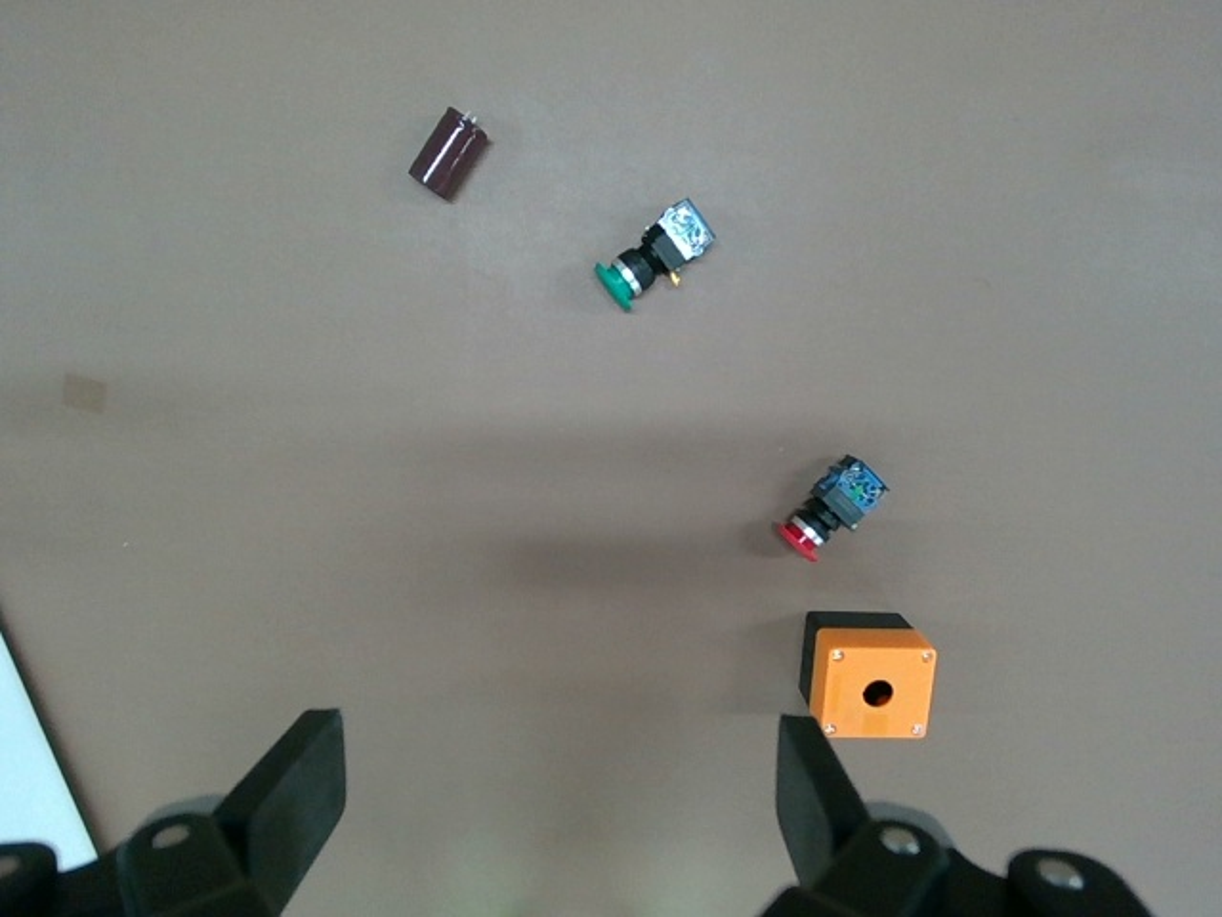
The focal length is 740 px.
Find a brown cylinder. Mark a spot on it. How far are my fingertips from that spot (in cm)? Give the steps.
Where the fingertips would meet: pixel (567, 730), depth ~ 16.4 cm
Brown cylinder: pixel (455, 144), depth ~ 47.6 cm
Forward = object depth - fingertip depth = 47.6 - 16.4 = 31.2 cm
Right of the fingertips ~ -9.3 cm
Down from the fingertips ~ -26.5 cm
Straight-line distance = sqrt(forward**2 + right**2 + down**2) = sqrt(31.2**2 + (-9.3)**2 + (-26.5)**2) = 42.0 cm
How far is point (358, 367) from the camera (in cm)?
53.2
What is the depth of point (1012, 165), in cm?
50.6
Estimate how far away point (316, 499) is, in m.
0.553
